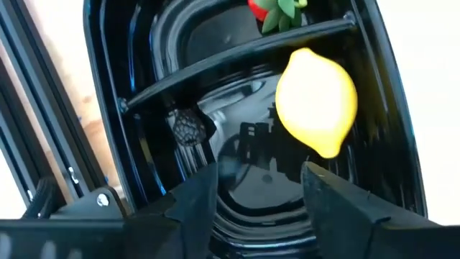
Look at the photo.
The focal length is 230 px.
Scanning this image left to right, as in English, would you reach the yellow lemon before or after the centre?
Answer:
after
Suppose an object were set at the exact midpoint of the yellow lemon and the dark berry. Would it show up right of the yellow lemon in the image?
Answer:
no
